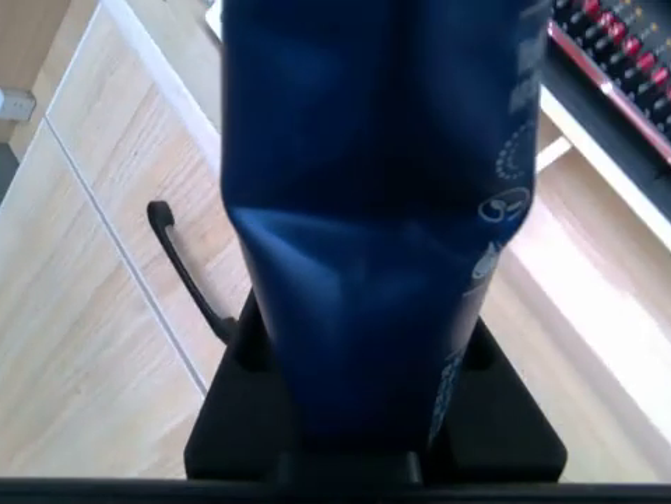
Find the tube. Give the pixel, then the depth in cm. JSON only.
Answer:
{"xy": [359, 182], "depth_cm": 4.9}

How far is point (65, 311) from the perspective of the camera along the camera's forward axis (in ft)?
1.44

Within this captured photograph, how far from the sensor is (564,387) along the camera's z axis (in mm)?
472

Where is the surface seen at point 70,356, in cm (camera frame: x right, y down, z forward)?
(-26.1, 10.3, 44.3)

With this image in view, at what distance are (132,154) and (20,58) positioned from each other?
1.12m

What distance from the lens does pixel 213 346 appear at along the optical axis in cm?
33.3

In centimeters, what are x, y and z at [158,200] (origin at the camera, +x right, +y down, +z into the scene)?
(-13.2, -3.8, 33.8)

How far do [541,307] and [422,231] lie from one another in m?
0.60

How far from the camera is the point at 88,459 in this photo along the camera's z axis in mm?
448

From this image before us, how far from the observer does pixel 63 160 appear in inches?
16.08

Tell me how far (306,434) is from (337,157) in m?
0.04

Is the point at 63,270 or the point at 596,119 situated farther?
the point at 596,119

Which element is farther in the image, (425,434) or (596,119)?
(596,119)

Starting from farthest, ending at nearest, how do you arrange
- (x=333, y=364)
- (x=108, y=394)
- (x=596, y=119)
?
(x=596, y=119) > (x=108, y=394) > (x=333, y=364)

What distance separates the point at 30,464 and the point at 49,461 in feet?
0.18

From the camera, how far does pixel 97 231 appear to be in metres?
0.39

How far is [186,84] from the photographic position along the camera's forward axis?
0.34 m

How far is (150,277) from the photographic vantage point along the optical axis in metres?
0.36
